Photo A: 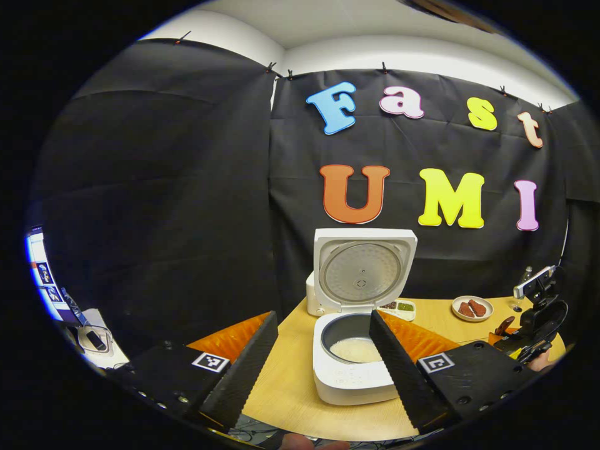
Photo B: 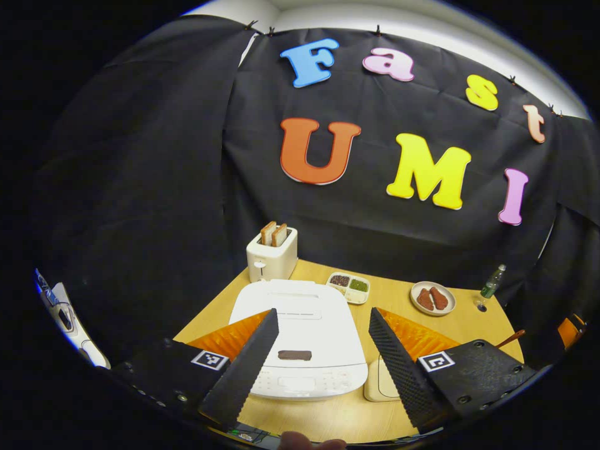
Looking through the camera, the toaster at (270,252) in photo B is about 573 mm away.
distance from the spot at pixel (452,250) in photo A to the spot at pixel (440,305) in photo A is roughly 296 mm
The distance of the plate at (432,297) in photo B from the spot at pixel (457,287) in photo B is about 364 mm.
